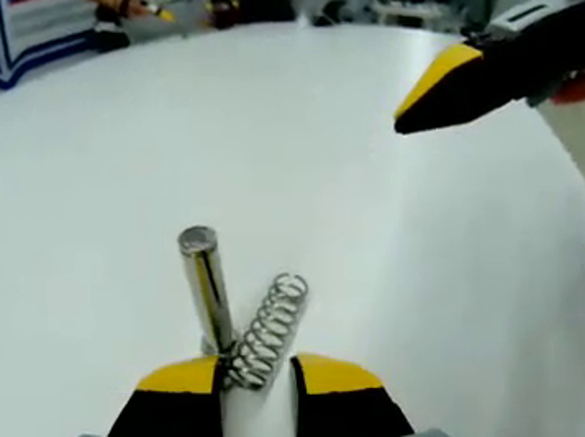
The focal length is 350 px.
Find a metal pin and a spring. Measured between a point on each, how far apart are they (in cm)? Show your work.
Metal pin: at (199, 243), depth: about 10.0 cm
Spring: at (256, 355), depth: about 12.0 cm
Gap in the image plane: about 4.9 cm
Depth gap = 12.0 - 10.0 = 2.0 cm
Straight-line distance = sqrt(gap in the image plane^2 + depth gap^2) = sqrt(4.9^2 + 2.0^2) = 5.3 cm
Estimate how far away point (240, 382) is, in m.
0.113
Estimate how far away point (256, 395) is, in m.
0.112
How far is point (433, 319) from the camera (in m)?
0.131
